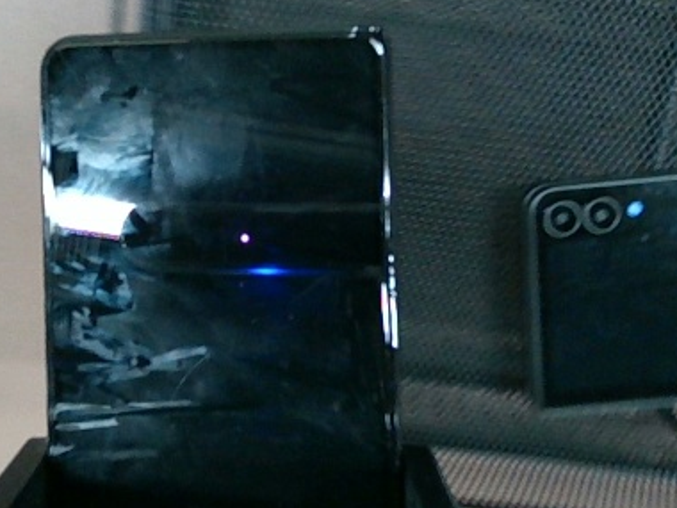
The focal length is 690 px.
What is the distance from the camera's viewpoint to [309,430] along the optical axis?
0.14m

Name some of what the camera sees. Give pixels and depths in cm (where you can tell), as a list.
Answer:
- mesh tray (455, 2)
- small squarish black phone (636, 291): 24.7 cm

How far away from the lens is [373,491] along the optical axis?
0.466 feet

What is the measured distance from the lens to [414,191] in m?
0.38

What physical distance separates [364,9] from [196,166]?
0.24 m

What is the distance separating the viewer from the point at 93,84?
0.13 metres

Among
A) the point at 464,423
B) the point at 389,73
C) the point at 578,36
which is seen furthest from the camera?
the point at 578,36

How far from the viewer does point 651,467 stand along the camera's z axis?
0.920 ft

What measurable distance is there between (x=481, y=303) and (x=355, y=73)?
27.7 cm

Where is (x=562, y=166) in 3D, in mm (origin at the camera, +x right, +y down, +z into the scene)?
(118, -47, 375)

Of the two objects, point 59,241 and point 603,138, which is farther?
point 603,138

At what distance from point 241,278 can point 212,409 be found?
2.7 cm

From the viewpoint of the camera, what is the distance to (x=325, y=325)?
0.456 ft

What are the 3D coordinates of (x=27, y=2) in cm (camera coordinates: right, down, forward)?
(-16.0, -13.0, 33.7)

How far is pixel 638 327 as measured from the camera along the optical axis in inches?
9.86

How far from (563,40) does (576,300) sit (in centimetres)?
17.2

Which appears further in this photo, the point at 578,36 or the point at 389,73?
the point at 578,36

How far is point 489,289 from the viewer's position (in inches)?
15.40
